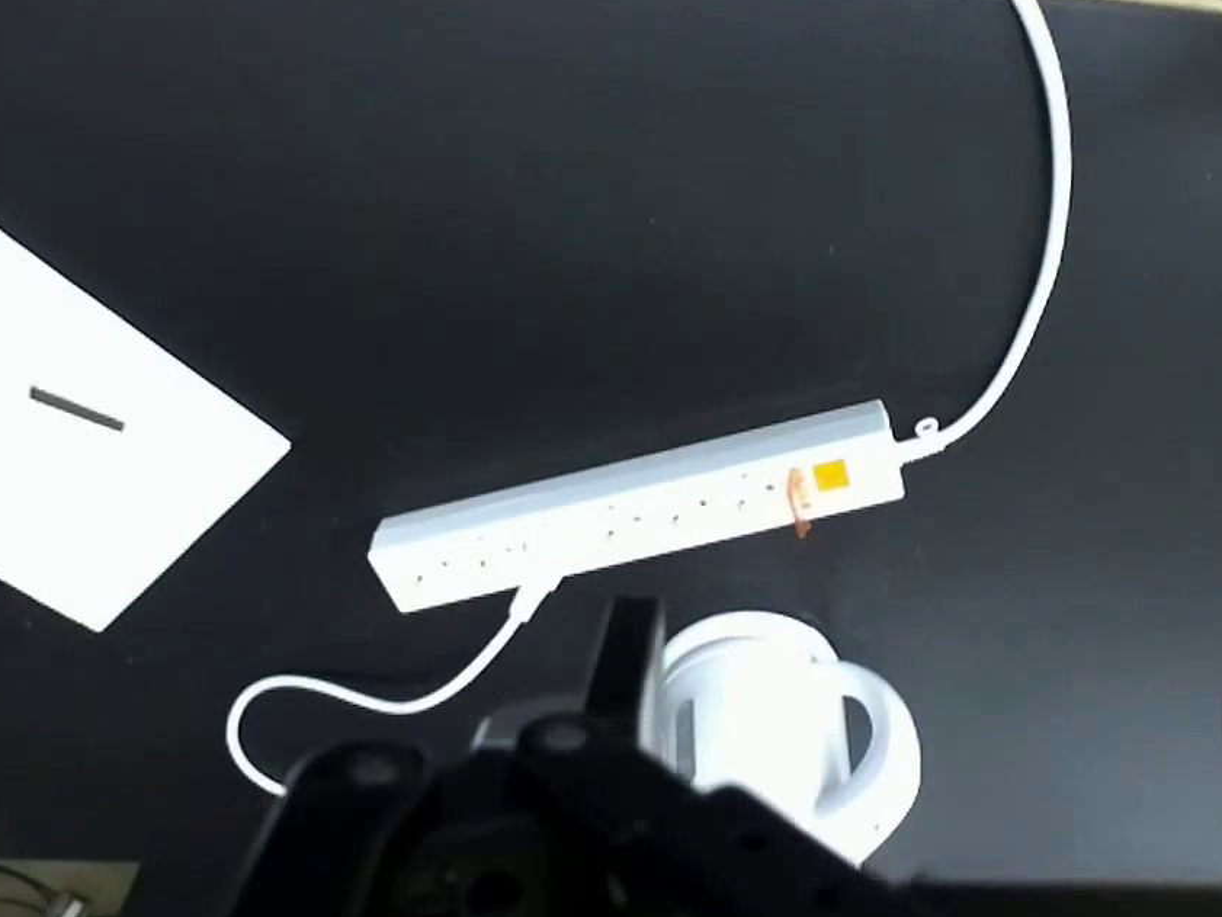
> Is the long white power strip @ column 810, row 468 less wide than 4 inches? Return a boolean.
true
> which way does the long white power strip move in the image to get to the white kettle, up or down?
down
